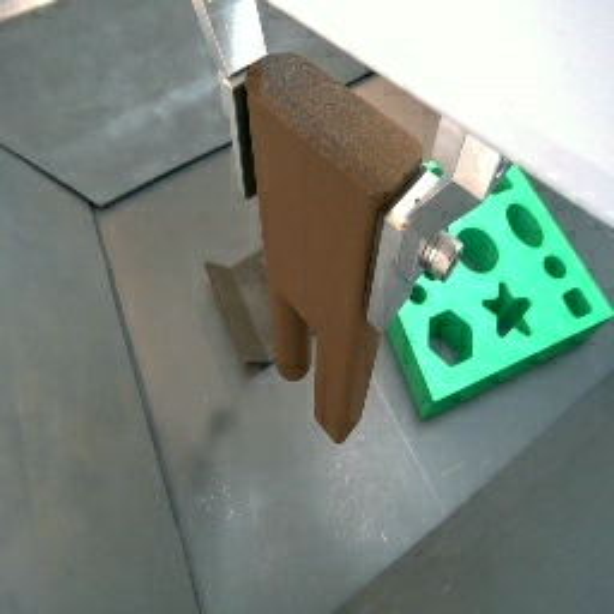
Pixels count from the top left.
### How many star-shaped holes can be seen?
There is one star-shaped hole.

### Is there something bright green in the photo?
Yes, there is a bright green object with holes in it.

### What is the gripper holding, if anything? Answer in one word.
Peg

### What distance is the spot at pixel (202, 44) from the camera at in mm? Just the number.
568

